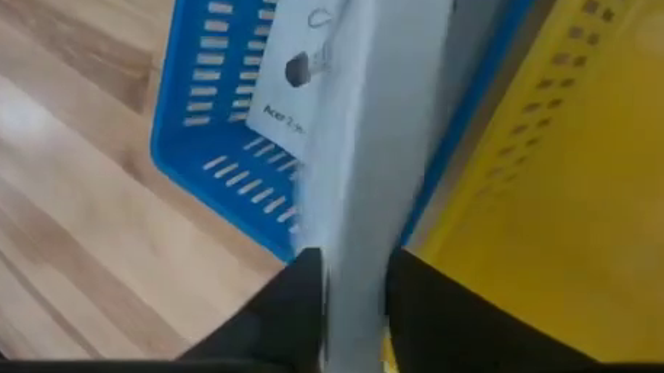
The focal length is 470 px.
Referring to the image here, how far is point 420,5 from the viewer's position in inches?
3.25

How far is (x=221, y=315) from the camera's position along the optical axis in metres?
0.292

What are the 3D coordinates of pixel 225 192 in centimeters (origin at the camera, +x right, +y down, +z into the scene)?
(-4.3, 0.2, 19.0)

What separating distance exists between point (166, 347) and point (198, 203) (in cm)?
12.2

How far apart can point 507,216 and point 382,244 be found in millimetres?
109

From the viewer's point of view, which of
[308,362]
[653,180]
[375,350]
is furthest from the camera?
[653,180]

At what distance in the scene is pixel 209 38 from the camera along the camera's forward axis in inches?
7.31

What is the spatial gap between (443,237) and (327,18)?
102 mm

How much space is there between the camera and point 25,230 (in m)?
0.398

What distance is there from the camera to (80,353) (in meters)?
0.400

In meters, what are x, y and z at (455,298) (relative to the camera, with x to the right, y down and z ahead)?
(0.020, 0.019, 0.079)

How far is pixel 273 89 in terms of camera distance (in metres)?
0.214

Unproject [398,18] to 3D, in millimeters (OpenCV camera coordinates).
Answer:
(12, -29, 82)

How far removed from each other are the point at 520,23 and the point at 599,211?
86 mm

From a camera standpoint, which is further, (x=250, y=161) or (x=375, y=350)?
(x=250, y=161)

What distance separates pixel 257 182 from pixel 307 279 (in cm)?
11.6

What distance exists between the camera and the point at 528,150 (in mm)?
172

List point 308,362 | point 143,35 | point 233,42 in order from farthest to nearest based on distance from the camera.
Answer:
1. point 143,35
2. point 233,42
3. point 308,362

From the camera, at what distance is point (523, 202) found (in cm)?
18.4

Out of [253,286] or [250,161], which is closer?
[250,161]

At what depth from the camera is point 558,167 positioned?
17.5cm

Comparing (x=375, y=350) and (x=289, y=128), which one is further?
(x=289, y=128)

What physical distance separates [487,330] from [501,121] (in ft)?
0.250
